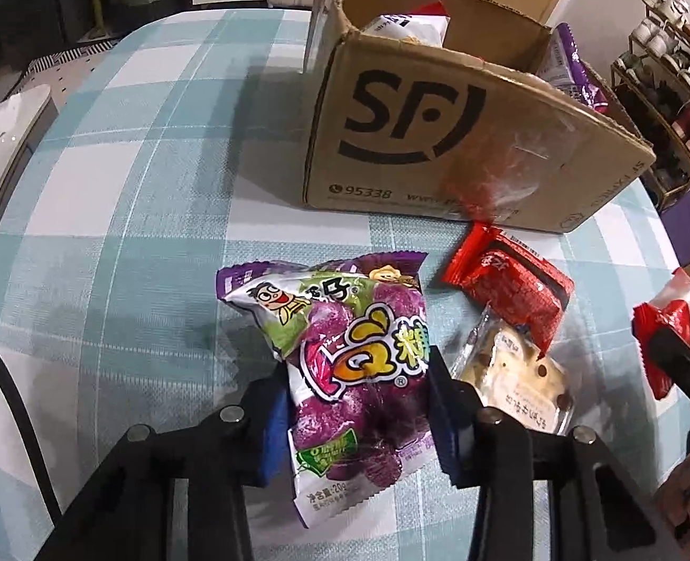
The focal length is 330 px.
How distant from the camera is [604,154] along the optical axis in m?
0.14

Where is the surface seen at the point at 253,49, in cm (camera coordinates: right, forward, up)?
(-10.1, 27.3, 24.3)

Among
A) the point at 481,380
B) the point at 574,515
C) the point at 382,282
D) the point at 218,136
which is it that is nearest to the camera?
the point at 574,515

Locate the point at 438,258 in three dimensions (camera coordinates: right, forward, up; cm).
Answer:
(5.8, 19.6, 1.3)

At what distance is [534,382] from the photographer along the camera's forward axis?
155 millimetres

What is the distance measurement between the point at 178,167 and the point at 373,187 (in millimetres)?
139

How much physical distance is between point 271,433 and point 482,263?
0.485 ft

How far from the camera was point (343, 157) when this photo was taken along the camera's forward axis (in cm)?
15.7

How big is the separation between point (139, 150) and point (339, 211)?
168 mm

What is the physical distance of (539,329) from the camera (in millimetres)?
157

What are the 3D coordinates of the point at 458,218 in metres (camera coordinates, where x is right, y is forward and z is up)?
(0.076, 0.207, 0.042)

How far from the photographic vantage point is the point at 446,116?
13.0 cm

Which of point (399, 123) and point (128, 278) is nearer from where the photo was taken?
point (399, 123)

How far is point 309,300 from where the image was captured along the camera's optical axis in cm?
11.7

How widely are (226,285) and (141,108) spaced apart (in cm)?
23.1

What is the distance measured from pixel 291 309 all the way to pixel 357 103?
9.0 centimetres

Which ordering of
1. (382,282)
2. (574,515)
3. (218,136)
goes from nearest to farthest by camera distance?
(574,515)
(382,282)
(218,136)

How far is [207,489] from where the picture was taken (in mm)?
53

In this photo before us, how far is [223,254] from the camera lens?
0.586 feet

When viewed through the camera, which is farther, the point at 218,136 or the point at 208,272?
the point at 218,136

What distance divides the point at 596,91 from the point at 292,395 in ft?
0.82

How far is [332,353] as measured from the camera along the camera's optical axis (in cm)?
10.8

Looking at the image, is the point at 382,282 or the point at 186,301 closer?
the point at 382,282
